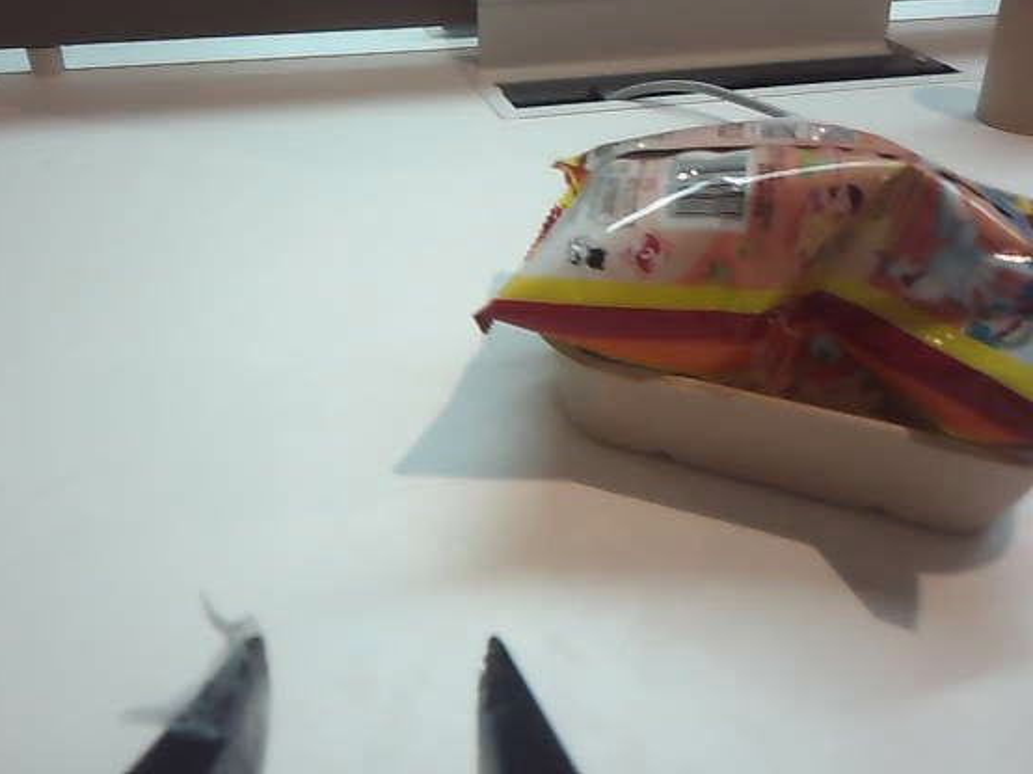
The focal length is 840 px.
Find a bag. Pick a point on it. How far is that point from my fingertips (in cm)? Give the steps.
Where the fingertips would meet: pixel (370, 668), depth: about 9.5 cm
Bag: pixel (773, 253), depth: about 24.4 cm
Forward = object depth - fingertip depth = 24.4 - 9.5 = 14.9 cm
Right of the fingertips: about 10.1 cm
Down from the fingertips: about -6.0 cm
Straight-line distance = sqrt(forward^2 + right^2 + down^2) = sqrt(14.9^2 + 10.1^2 + (-6.0)^2) = 19.0 cm
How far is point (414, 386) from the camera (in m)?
0.336
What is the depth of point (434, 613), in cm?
25.0
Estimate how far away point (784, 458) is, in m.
0.275
